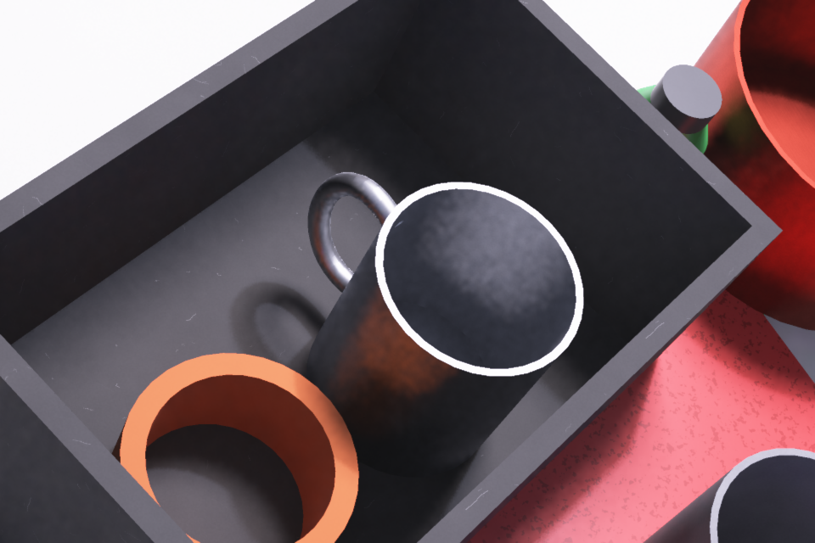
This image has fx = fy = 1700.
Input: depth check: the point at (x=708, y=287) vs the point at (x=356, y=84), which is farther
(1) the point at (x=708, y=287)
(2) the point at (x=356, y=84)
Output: (2)
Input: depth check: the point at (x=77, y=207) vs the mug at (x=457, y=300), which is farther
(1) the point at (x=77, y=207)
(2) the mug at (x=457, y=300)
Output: (2)
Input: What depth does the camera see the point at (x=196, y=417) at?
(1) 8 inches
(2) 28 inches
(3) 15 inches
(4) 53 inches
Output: (2)
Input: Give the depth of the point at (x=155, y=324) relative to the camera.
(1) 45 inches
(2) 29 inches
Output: (2)
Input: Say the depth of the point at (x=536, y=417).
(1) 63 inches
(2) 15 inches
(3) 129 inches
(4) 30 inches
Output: (4)
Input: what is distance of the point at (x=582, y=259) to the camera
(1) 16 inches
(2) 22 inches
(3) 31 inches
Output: (3)
